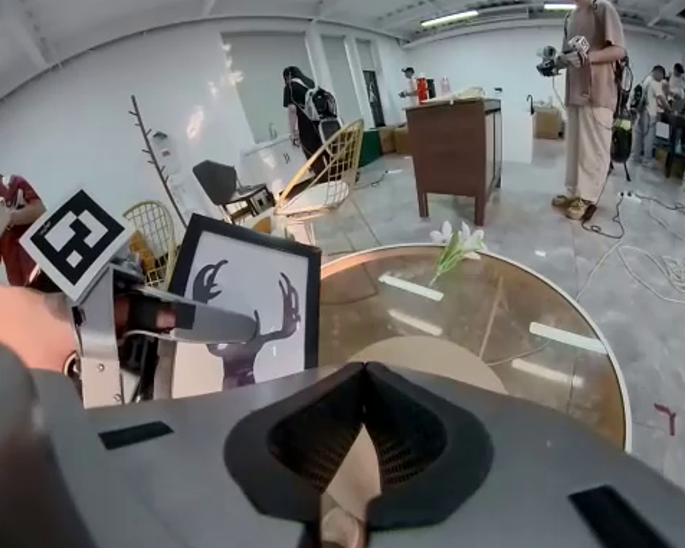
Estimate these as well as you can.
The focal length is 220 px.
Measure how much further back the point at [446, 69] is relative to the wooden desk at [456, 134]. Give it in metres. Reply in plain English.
That's about 2.38m.
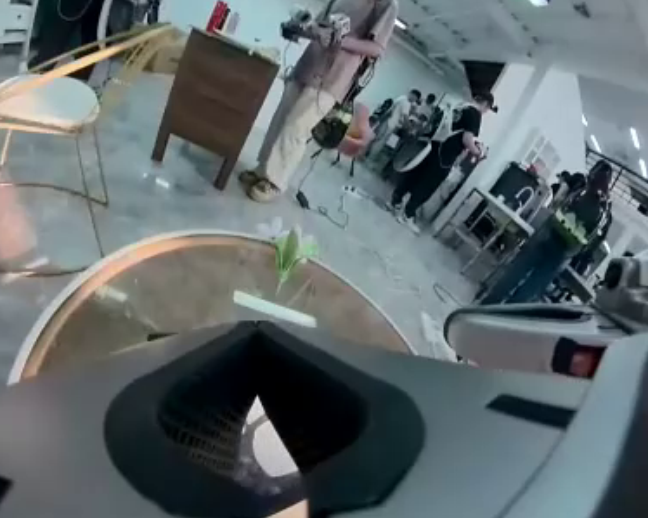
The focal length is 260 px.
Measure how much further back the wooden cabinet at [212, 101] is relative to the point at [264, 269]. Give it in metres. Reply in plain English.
That's about 0.52m.
